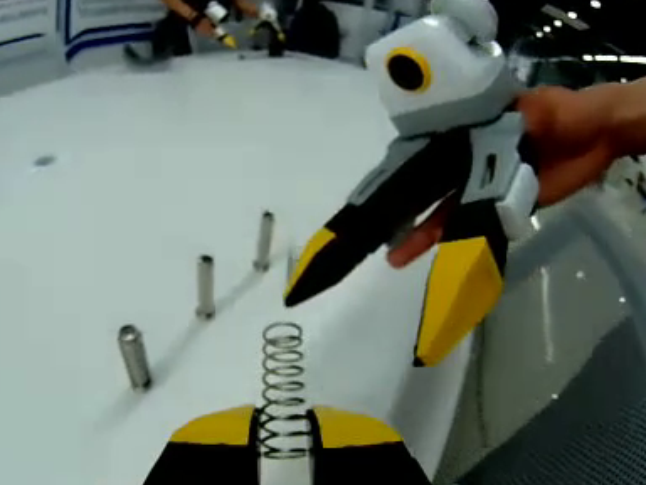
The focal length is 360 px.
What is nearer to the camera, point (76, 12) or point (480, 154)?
point (480, 154)

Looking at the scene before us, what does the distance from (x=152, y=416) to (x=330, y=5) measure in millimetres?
2796

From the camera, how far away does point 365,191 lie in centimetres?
21.3

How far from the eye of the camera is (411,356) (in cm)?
28.6

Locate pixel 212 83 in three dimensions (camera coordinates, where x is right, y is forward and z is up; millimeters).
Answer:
(-294, 883, 442)

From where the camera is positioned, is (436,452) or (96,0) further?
(96,0)

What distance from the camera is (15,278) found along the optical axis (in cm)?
23.7

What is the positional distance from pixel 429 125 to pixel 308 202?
0.269m

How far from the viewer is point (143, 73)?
2.984 feet

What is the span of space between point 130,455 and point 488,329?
0.354m

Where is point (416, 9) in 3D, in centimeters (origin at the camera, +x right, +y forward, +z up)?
(100.5, 291.9, 228.4)

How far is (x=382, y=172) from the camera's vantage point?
212mm

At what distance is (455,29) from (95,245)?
35.0cm

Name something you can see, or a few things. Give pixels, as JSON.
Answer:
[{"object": "held spring", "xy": [285, 374]}]

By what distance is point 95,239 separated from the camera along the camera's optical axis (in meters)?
0.308

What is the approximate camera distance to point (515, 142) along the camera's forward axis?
0.148 metres

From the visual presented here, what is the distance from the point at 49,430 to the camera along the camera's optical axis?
15.6 cm

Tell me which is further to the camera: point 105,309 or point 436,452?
point 105,309
